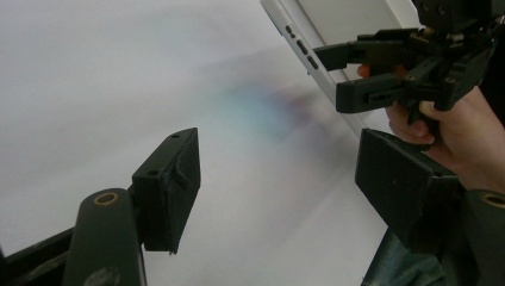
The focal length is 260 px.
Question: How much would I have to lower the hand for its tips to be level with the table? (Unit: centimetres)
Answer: The tips are 10.3 centimetres up.

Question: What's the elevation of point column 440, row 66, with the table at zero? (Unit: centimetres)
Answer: Its height is 13.5 centimetres.

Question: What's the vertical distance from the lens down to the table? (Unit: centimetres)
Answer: The camera is at 18.3 centimetres.

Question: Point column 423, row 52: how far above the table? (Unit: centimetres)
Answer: Its height is 12.3 centimetres.

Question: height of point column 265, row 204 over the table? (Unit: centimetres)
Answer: It's 0.0 centimetres up.

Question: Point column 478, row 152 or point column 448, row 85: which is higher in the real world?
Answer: It's point column 448, row 85.

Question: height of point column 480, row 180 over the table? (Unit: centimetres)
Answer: Its height is 10.0 centimetres.

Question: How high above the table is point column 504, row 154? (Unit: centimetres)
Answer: It's 12.7 centimetres up.

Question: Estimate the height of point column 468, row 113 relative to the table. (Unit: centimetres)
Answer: Its height is 12.8 centimetres.

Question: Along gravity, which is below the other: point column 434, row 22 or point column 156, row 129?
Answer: It's point column 156, row 129.

